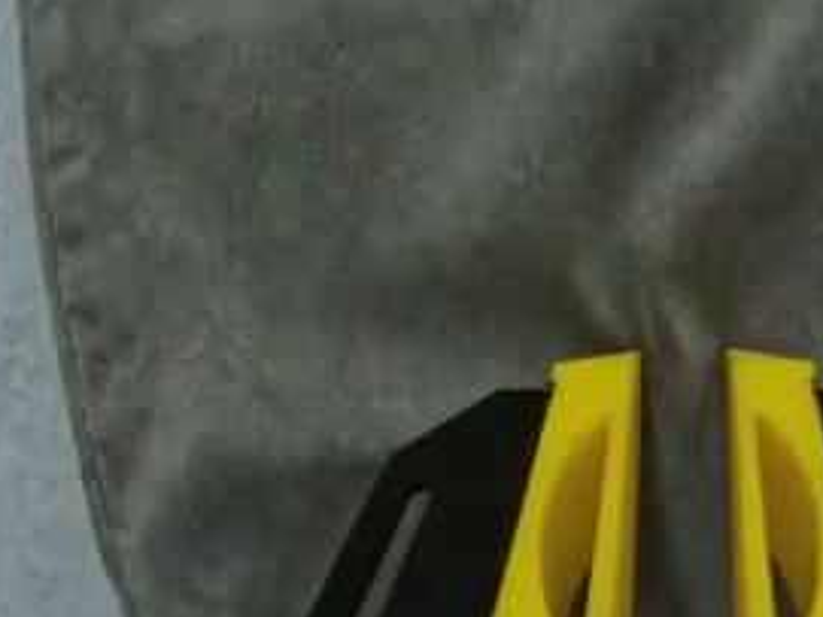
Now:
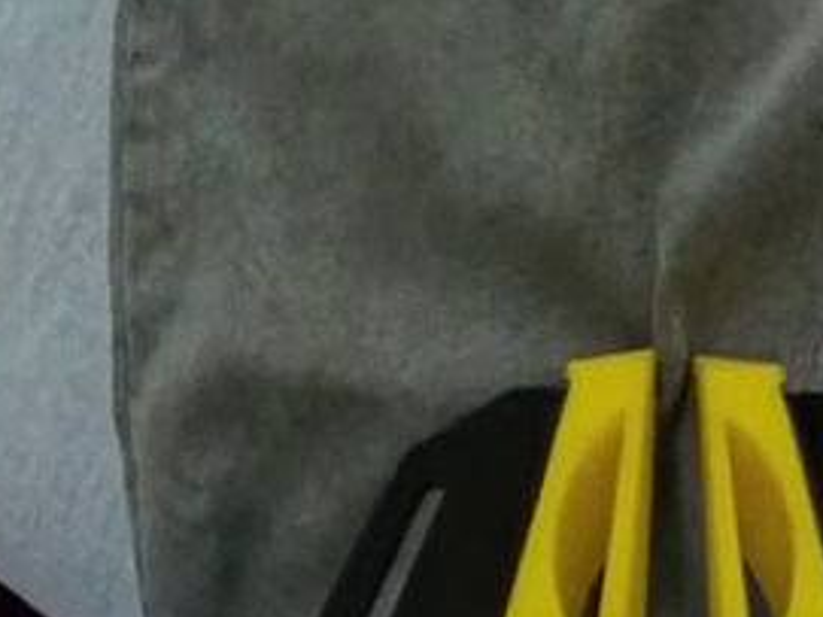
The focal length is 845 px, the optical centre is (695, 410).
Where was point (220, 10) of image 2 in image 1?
[143, 89]
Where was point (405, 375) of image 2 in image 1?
[428, 432]
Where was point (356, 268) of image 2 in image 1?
[354, 332]
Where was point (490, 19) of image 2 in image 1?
[456, 48]
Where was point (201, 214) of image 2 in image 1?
[160, 312]
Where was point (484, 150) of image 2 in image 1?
[474, 181]
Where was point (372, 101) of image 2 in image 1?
[340, 154]
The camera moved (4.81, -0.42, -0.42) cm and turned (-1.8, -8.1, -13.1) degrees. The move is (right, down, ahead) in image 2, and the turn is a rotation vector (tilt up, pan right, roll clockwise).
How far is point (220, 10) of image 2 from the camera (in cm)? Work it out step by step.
Same point in image 1: (143, 89)
Lens distortion: too large to triangulate
Estimated depth ≈ 23.3 cm
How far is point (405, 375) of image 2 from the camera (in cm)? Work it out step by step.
Same point in image 1: (428, 432)
Lens distortion: too large to triangulate
Estimated depth ≈ 25.5 cm
